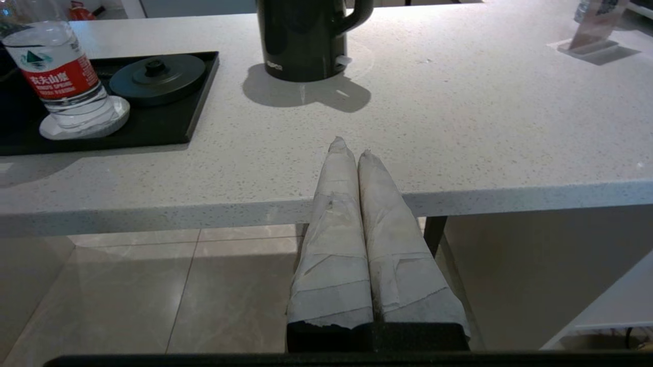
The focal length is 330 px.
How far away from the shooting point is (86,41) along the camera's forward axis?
1.994ft

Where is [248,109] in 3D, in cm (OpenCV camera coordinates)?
(-10.1, -9.4, 41.8)

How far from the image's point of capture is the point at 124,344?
97.9cm

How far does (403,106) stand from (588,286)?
0.48m

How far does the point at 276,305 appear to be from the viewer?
1.05 m

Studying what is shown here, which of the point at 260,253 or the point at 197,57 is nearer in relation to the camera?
the point at 197,57

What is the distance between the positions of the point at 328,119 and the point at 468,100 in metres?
0.18

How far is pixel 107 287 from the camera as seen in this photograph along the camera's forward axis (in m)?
1.11

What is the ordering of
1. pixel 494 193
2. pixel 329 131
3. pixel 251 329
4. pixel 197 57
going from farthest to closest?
1. pixel 251 329
2. pixel 197 57
3. pixel 329 131
4. pixel 494 193

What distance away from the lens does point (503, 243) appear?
798mm

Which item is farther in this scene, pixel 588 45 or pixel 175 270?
pixel 175 270

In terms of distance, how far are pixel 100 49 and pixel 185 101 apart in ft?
0.96

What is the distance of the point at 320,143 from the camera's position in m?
0.37

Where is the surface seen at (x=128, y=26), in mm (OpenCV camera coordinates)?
(-409, -321, 662)

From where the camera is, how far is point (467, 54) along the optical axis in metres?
0.51

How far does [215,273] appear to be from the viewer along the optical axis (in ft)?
3.72

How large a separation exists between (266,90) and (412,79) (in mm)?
207
